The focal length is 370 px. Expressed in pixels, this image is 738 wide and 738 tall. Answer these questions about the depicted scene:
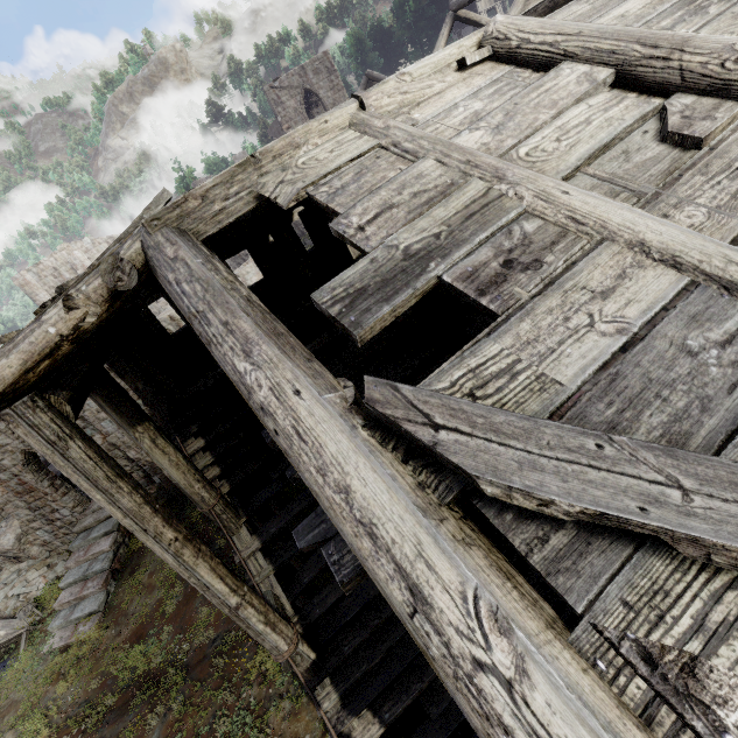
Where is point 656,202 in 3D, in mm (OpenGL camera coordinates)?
(2111, 1222, -2733)

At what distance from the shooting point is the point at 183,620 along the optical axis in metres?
13.0

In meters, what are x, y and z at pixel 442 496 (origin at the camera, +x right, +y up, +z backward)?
(0.37, -0.64, -1.88)

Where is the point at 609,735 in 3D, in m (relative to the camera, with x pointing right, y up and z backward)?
(0.81, -1.23, -1.25)

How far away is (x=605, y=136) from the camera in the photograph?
10.6 feet

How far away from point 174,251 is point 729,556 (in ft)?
13.5

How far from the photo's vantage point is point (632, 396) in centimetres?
199

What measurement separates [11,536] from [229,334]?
2354cm

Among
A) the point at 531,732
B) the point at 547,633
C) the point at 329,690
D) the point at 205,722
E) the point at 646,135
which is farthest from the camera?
the point at 205,722

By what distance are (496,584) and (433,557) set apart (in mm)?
277

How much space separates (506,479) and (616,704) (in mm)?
831

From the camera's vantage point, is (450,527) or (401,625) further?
(401,625)

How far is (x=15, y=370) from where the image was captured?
3511 millimetres

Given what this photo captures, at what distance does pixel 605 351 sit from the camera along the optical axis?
2166 mm

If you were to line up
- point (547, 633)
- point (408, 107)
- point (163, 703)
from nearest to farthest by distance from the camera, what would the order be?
1. point (547, 633)
2. point (408, 107)
3. point (163, 703)

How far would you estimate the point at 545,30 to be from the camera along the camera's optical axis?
158 inches

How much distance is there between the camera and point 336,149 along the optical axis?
154 inches

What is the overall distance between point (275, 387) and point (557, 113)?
362 cm

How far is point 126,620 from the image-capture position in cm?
1404

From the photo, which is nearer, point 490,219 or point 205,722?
point 490,219

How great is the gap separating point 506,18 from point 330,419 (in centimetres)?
520

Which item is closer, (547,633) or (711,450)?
(547,633)

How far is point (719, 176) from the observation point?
9.05ft
